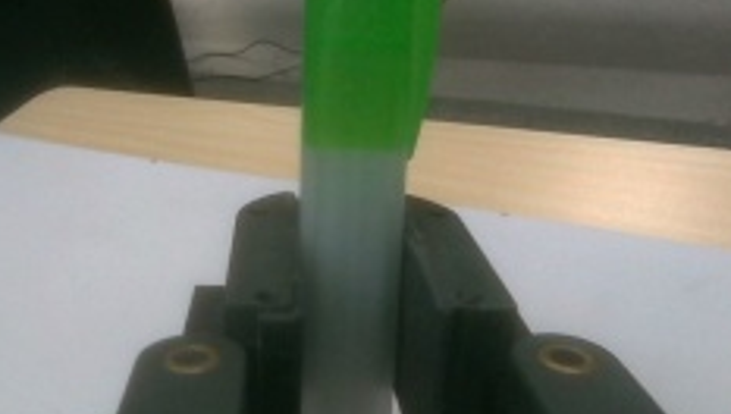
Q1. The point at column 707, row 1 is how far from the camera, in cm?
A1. 194.2 cm

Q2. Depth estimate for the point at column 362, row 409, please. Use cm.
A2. 8.8 cm

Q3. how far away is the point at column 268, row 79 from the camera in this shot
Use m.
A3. 1.890 m

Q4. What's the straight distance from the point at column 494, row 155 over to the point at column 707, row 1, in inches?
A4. 72.8 in

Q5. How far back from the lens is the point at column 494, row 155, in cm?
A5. 37.9 cm

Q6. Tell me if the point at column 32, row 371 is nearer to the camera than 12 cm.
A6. no

